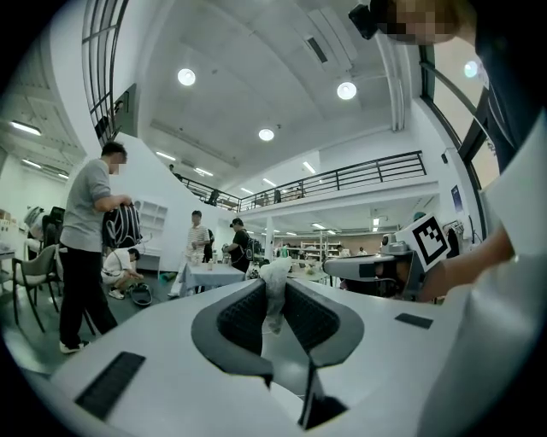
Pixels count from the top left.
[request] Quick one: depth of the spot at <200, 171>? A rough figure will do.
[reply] approx. 8.3 meters
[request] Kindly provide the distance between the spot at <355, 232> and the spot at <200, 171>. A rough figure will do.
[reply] approx. 11.7 meters
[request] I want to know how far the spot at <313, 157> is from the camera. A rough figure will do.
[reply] approx. 6.3 meters
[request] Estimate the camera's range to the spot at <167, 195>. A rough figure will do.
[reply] approx. 3.4 meters
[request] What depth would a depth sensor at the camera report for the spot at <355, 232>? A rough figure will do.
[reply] approx. 8.0 meters
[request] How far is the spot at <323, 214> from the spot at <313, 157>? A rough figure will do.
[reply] approx. 3.3 meters
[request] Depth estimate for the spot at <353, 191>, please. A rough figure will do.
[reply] approx. 3.5 meters
